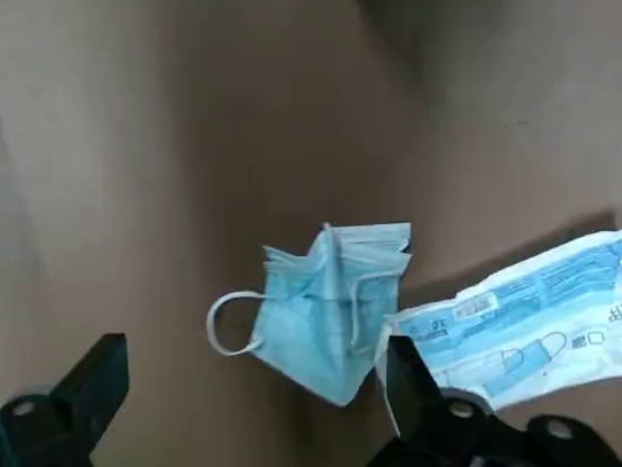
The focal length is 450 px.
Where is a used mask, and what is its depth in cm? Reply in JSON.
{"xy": [328, 289], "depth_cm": 28.8}
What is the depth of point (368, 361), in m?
0.320
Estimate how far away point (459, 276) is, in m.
0.336
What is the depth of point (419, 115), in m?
0.292
